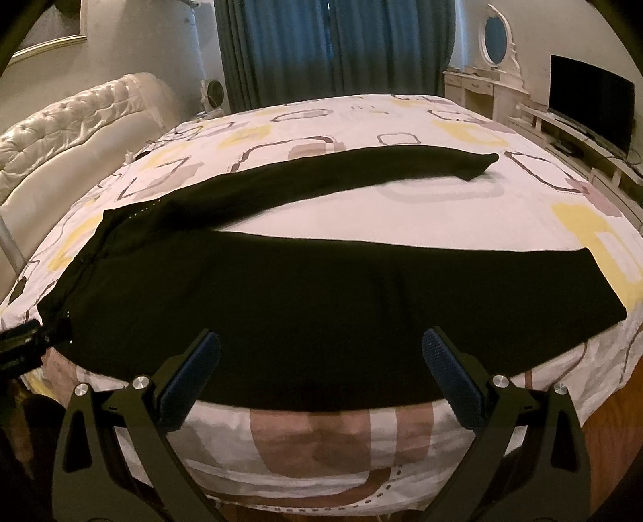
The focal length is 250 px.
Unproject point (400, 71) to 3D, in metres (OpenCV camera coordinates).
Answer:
(0.945, -2.251, 2.198)

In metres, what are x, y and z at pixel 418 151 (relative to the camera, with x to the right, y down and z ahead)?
(0.183, -0.203, 0.407)

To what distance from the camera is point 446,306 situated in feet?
0.650

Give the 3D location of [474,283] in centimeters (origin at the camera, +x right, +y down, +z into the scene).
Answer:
(15.1, 2.2, 21.0)

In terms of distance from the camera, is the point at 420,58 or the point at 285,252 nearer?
the point at 285,252

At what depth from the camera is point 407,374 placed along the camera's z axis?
163 millimetres

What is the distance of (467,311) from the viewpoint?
0.627 ft

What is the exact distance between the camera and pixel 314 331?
198 millimetres

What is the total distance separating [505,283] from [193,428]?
327 millimetres

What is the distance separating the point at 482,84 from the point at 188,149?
2444 mm

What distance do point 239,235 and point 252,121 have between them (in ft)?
3.167

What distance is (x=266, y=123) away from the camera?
3.011 feet

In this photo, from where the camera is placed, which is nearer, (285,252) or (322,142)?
(285,252)

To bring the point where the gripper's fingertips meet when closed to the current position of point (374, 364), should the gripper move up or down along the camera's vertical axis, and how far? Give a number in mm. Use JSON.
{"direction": "down", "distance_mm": 42}

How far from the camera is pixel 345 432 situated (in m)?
0.145

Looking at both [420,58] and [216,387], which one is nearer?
[216,387]

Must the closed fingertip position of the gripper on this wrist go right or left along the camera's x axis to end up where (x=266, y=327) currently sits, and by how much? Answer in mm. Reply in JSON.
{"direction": "left", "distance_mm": 48}

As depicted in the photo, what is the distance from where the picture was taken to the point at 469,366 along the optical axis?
0.239 feet

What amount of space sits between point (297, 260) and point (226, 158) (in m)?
0.492

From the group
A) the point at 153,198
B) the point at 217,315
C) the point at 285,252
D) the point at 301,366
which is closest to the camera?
the point at 301,366

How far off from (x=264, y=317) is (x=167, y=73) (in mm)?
2596

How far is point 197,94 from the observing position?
197.3cm

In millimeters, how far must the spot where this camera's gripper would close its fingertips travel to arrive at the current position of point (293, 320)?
84

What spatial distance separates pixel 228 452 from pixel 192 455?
39 mm

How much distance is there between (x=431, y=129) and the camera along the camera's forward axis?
63.3 centimetres

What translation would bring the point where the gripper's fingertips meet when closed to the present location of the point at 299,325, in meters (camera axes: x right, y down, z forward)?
(-0.019, 0.018, 0.074)

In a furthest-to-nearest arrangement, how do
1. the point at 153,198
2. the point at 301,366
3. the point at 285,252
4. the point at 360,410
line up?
the point at 153,198 > the point at 285,252 > the point at 301,366 > the point at 360,410
